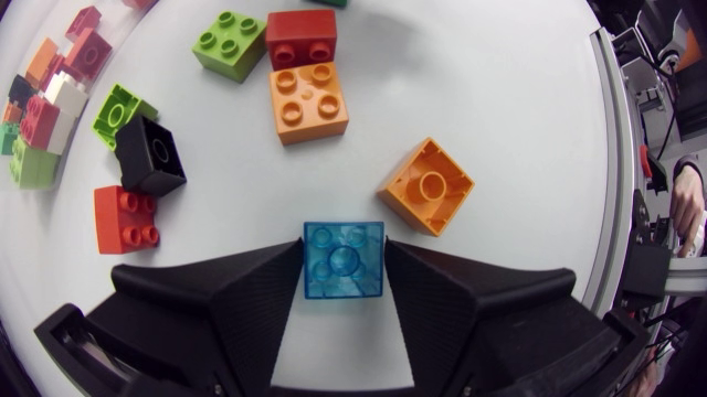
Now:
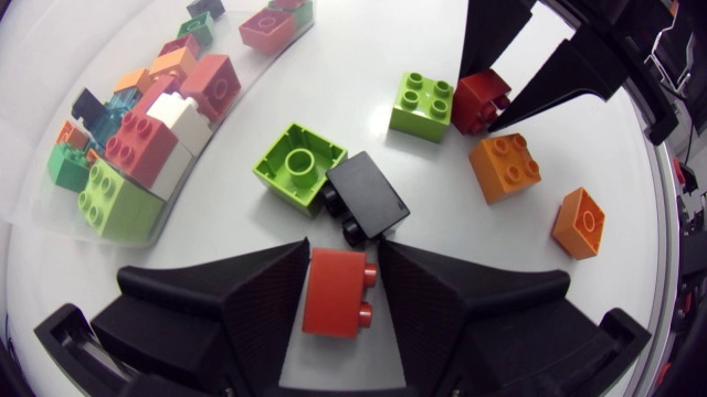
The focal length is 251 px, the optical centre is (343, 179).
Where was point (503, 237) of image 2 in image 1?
[297, 190]
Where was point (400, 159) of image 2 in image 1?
[202, 101]
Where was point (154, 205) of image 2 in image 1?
[51, 159]
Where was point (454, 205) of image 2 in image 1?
[242, 149]
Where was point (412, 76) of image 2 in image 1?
[221, 16]
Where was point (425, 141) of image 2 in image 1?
[232, 81]
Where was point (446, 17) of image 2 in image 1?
out of view
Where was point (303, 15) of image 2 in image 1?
out of view
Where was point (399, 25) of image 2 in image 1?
out of view
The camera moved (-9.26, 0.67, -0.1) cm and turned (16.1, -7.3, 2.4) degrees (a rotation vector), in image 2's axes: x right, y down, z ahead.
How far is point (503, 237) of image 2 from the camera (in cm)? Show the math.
Match in image 1: (297, 190)
Lens distortion: too large to triangulate
Depth by eye ≈ 11.4 cm
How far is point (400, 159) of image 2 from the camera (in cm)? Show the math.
Match in image 1: (202, 101)
Lens distortion: too large to triangulate
Depth by eye ≈ 13.3 cm
